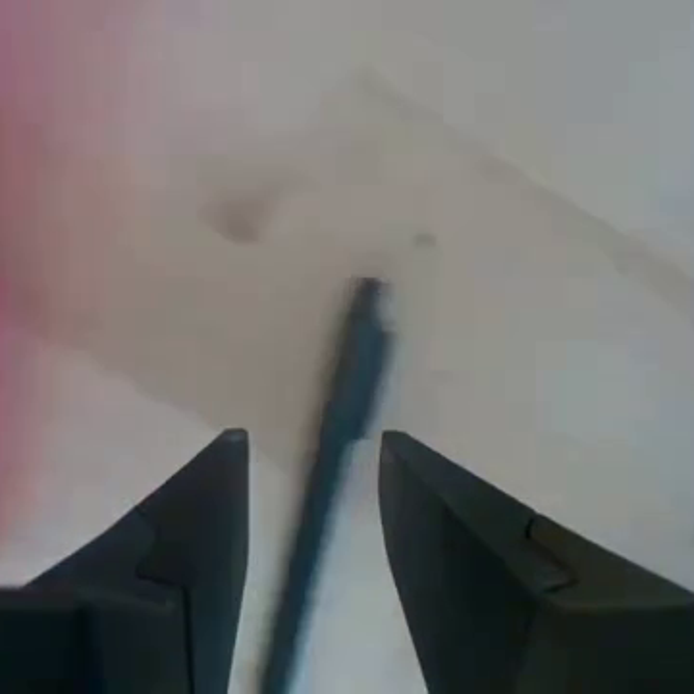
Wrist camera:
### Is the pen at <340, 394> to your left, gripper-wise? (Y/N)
N

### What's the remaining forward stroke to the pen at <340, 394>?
0.054 meters along the approach axis.

